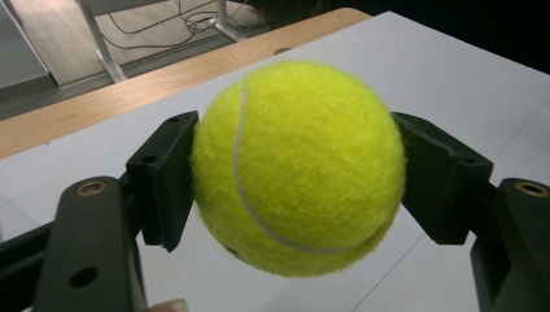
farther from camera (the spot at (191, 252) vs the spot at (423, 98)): the spot at (423, 98)
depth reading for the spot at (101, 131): 299 mm
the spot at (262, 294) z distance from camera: 197 mm
